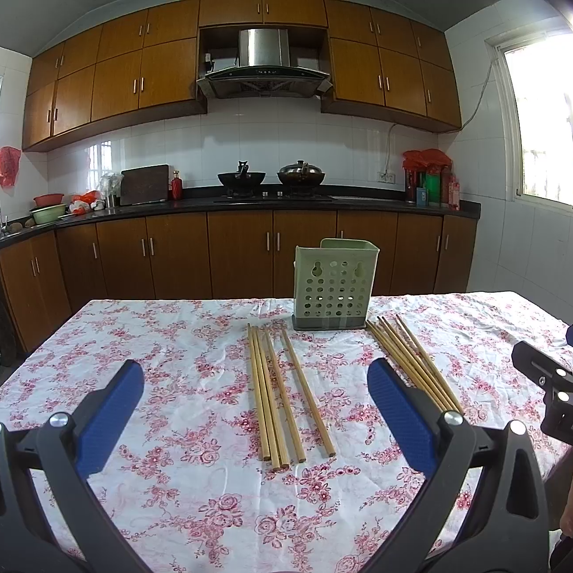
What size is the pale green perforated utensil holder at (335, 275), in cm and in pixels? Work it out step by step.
Physical size ≈ 15.7 cm
Edges: (334, 329), (337, 239)
Apparent size = √((337 − 334)² + (329 − 239)²) = 90 px
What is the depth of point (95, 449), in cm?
6.5
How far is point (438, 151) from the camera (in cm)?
173.0
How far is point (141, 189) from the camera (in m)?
1.923
